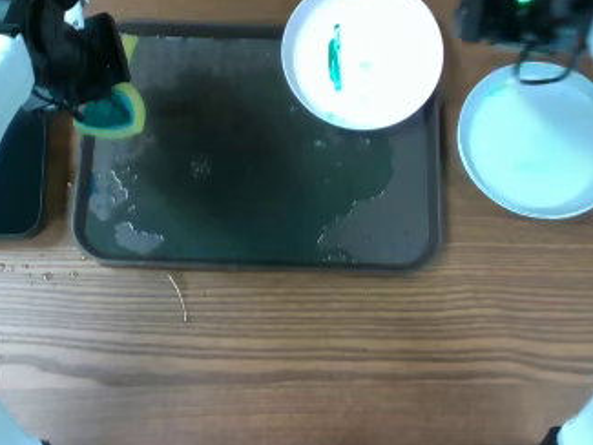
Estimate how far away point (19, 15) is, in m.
0.56
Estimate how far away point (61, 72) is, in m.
0.69
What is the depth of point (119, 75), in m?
0.74
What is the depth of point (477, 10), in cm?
77.3
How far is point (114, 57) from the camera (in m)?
0.74
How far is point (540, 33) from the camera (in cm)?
73.1
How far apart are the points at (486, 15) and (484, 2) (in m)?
0.01
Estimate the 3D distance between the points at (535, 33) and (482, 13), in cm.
5.0
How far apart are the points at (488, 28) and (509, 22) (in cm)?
2.1
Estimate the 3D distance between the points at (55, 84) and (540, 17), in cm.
41.6
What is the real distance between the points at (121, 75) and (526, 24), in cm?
36.1
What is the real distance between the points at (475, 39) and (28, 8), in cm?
42.1
